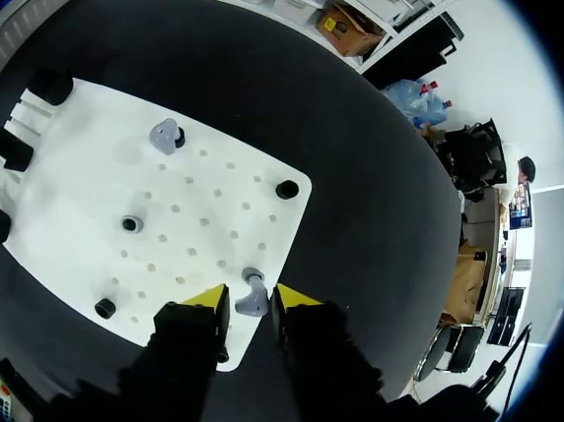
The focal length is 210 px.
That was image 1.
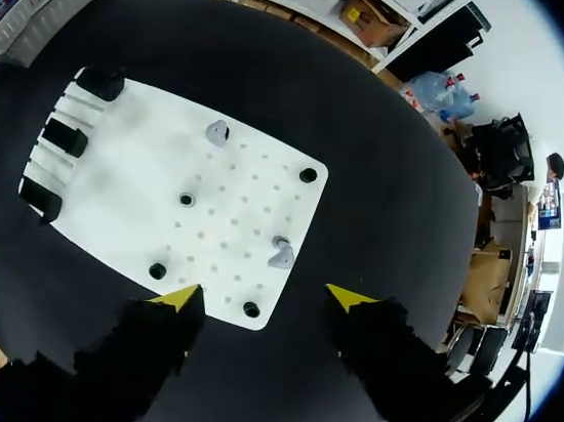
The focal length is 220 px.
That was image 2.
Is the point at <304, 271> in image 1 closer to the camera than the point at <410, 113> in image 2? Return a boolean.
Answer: true
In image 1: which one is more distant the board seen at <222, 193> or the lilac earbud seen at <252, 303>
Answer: the board
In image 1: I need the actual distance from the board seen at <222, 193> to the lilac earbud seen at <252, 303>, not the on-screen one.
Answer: 2.7 inches
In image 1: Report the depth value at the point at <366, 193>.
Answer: 7.2 inches
